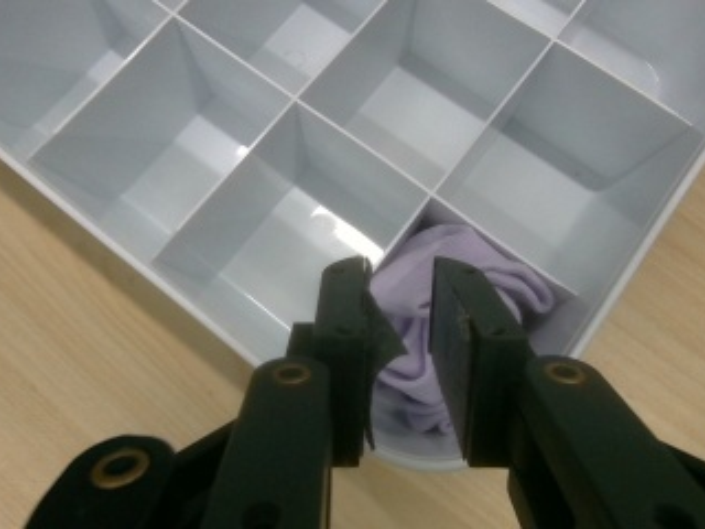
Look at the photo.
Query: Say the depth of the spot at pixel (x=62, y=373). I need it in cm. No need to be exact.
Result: 21 centimeters
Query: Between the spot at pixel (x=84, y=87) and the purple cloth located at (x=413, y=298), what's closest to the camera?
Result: the purple cloth located at (x=413, y=298)
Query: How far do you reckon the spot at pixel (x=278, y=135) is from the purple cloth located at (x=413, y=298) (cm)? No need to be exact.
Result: 8 centimeters
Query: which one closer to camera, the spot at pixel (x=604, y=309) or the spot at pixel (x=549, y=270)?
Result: the spot at pixel (x=604, y=309)
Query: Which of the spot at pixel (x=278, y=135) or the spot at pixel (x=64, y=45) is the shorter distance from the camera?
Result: the spot at pixel (x=278, y=135)
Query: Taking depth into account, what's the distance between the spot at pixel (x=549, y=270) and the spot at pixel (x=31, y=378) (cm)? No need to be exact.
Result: 23 centimeters
